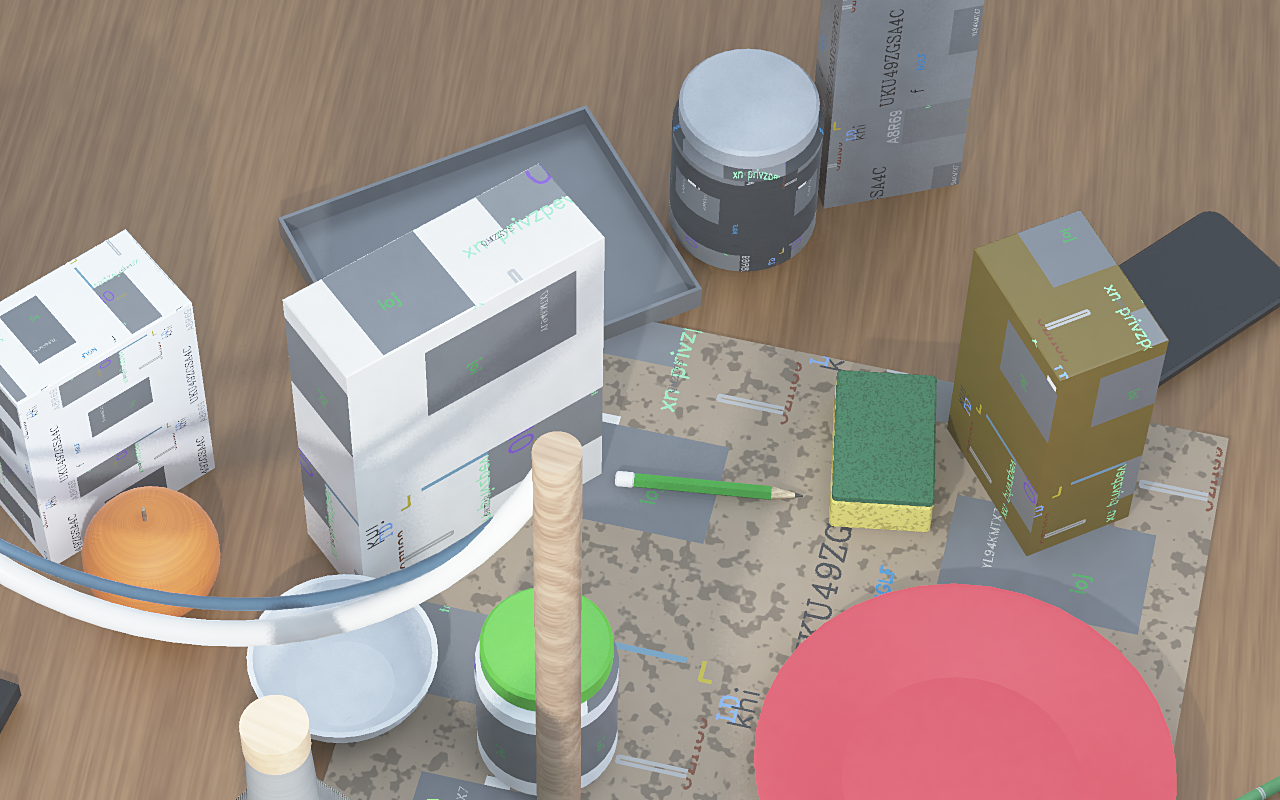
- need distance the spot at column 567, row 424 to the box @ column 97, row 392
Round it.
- ~25cm
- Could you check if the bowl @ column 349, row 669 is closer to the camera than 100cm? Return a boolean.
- False
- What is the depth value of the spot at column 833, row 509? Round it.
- ~195cm
